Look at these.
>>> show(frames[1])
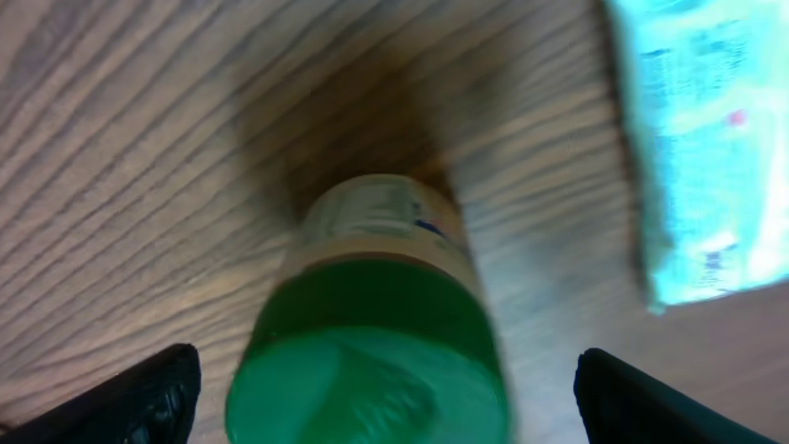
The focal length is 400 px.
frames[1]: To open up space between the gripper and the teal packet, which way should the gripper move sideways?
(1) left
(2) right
1
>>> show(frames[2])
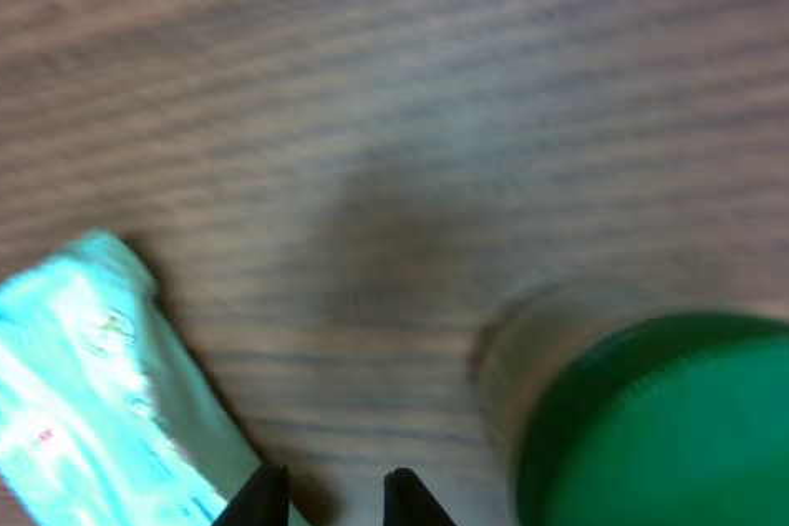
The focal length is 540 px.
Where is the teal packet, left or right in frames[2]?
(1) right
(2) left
2
